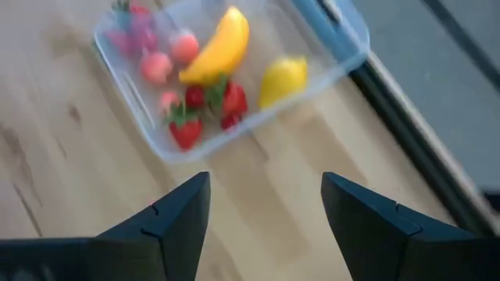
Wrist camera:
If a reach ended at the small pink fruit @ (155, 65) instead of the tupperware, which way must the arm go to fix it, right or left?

right

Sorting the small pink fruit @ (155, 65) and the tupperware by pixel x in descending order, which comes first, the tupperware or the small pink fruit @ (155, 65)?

the tupperware

